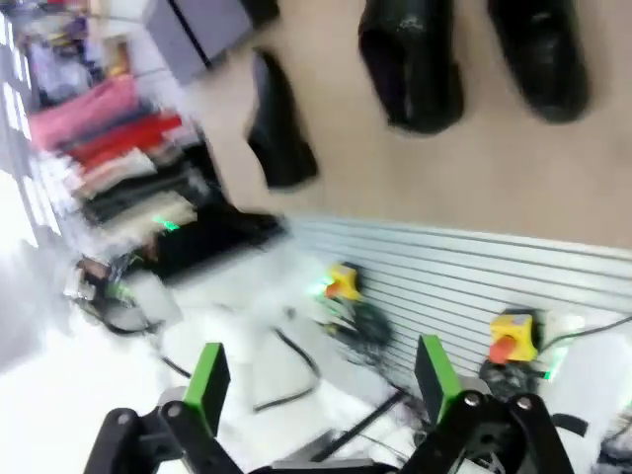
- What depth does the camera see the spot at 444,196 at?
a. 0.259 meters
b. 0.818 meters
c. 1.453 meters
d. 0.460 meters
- d
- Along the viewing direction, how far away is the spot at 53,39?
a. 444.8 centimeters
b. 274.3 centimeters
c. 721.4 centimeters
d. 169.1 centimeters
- b
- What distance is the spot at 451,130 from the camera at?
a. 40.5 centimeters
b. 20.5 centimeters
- a
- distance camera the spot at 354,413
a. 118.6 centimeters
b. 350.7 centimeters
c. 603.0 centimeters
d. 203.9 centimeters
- a
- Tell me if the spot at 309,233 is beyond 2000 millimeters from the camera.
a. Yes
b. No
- b
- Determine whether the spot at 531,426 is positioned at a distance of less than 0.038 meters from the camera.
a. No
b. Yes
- a
